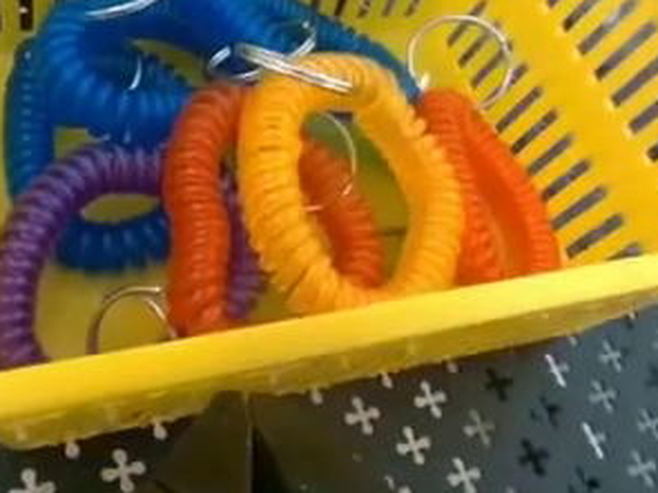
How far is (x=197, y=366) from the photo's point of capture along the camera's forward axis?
78 mm

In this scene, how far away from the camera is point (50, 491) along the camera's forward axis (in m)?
0.11

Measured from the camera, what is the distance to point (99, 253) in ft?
0.45

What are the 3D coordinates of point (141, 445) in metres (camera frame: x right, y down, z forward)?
(-0.032, 0.034, 0.118)

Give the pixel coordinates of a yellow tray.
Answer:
[373, 315]

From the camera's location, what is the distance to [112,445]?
117 millimetres

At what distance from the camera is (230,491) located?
0.07 m

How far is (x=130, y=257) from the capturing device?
14.2 centimetres

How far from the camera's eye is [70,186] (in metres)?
0.13

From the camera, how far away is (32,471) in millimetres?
110
